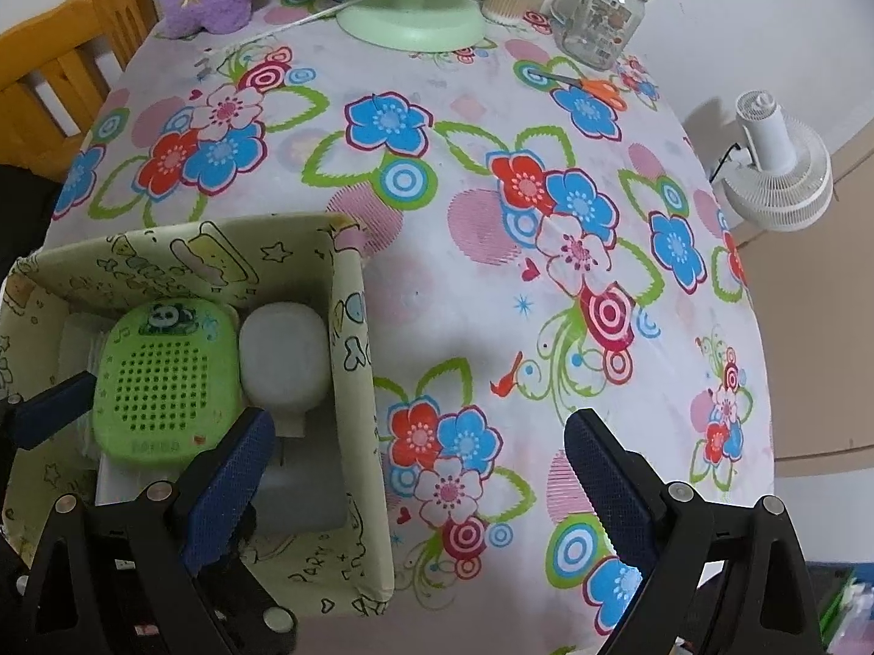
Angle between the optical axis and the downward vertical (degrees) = 19
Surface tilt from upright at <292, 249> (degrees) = 7
